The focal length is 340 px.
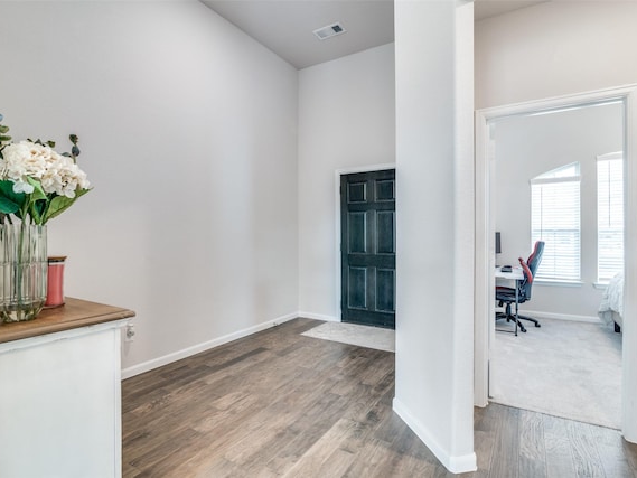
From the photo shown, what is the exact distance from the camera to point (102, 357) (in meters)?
1.27

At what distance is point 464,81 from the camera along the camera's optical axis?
6.01 feet

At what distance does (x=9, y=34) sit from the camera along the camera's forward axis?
2273 millimetres

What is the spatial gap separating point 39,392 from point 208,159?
2.97 metres

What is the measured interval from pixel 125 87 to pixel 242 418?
286 centimetres

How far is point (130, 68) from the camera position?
298cm

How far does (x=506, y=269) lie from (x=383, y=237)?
6.68 feet

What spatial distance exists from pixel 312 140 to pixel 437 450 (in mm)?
4205

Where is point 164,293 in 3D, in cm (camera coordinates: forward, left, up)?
(327, 149, -53)

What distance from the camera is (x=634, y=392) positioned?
2.14 m

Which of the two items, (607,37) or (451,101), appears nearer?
(451,101)

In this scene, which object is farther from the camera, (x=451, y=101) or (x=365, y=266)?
(x=365, y=266)

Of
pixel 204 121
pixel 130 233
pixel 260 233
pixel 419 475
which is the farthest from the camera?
pixel 260 233

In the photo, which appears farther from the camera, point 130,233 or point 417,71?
point 130,233

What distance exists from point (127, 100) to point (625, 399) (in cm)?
429

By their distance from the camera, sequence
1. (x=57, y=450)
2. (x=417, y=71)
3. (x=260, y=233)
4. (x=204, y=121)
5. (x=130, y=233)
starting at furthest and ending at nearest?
(x=260, y=233), (x=204, y=121), (x=130, y=233), (x=417, y=71), (x=57, y=450)

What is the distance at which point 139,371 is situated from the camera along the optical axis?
9.93 feet

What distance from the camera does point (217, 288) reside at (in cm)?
383

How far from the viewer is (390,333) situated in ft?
14.3

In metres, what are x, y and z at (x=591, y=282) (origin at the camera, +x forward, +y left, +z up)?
(4.94, -3.88, -0.62)

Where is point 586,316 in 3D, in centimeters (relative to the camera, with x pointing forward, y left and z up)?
(497, -382, -110)

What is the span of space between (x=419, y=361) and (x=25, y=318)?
6.59 feet

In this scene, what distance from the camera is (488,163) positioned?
2632 millimetres
